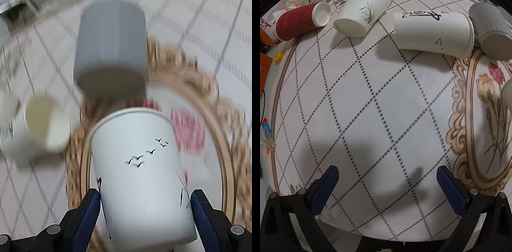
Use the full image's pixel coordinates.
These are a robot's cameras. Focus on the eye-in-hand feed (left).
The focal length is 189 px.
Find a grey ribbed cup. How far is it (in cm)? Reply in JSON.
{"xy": [113, 50], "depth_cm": 15.6}
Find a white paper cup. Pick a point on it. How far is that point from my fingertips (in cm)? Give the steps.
Where the fingertips would meet: pixel (146, 196), depth ≈ 12.9 cm
White paper cup: pixel (140, 177), depth ≈ 10.5 cm
Ahead = object depth - fingertip depth = 10.5 - 12.9 = -2.4 cm
Right of the fingertips ≈ -0.3 cm
Down from the fingertips ≈ -1.8 cm
Total distance = sqrt(ahead^2 + right^2 + down^2) = sqrt((-2.4)^2 + (-0.3)^2 + (-1.8)^2) = 3.0 cm
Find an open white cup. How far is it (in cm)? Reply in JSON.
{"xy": [39, 126], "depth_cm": 20.0}
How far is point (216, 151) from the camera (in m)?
0.18
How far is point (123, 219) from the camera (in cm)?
10.1
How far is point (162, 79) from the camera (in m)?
0.21
